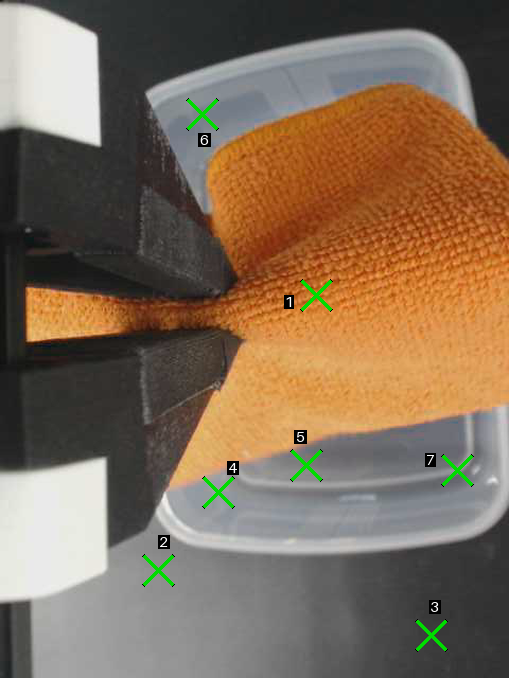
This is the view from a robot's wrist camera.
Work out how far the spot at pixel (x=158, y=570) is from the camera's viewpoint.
36.6 cm
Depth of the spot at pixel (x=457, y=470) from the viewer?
32.9 cm
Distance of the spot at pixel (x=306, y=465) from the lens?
34.9 cm
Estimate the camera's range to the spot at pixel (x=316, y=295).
14.6 cm
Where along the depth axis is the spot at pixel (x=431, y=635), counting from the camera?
33.0 cm
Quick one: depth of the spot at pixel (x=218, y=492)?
35.4 cm
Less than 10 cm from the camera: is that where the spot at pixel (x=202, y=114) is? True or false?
false
